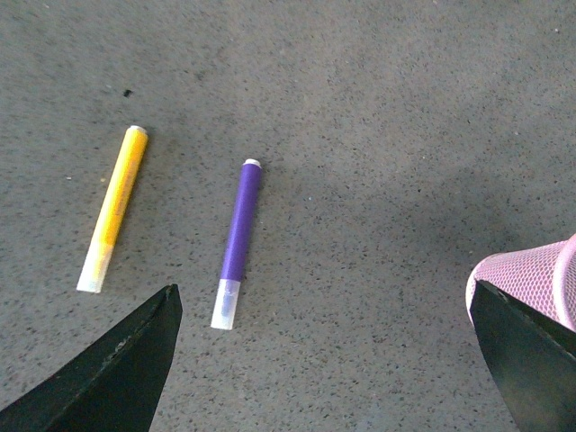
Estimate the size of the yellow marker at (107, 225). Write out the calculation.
Physical size ≈ 13.1 cm
Endpoints: (87, 291), (139, 127)
Apparent size = √((139 − 87)² + (291 − 127)²) = 172 px
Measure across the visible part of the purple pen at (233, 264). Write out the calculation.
Physical size ≈ 13.2 cm
Endpoints: (221, 329), (254, 159)
Apparent size = √((254 − 221)² + (329 − 159)²) = 173 px
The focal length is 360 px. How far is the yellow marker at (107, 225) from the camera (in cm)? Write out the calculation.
Distance = focal length × physical size ÷ apparent size = 360 × 13.1 ÷ 172 = 27.4 cm
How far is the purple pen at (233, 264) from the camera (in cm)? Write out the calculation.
Distance = focal length × physical size ÷ apparent size = 360 × 13.2 ÷ 173 = 27.5 cm
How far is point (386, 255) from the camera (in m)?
0.291
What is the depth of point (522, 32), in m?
0.368
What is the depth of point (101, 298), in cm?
26.2
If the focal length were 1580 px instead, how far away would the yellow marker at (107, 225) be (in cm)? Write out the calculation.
Distance = focal length × physical size ÷ apparent size = 1580 × 13.1 ÷ 172 = 120.3 cm
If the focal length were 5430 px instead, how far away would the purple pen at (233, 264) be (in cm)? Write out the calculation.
Distance = focal length × physical size ÷ apparent size = 5430 × 13.2 ÷ 173 = 414.3 cm
